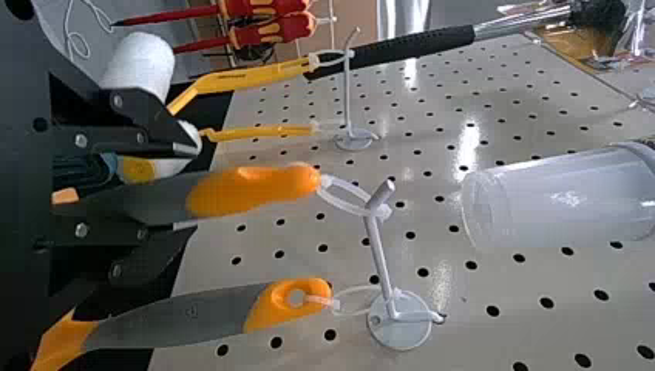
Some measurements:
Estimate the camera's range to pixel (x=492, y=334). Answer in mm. 168 mm.
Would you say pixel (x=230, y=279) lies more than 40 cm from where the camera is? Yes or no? no
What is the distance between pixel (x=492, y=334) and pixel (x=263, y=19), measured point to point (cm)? Around 38 cm.
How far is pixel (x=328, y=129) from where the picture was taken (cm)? I'd estimate 32 cm.
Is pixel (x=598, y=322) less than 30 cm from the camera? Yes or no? yes
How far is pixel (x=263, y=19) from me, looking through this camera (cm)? 39 cm.
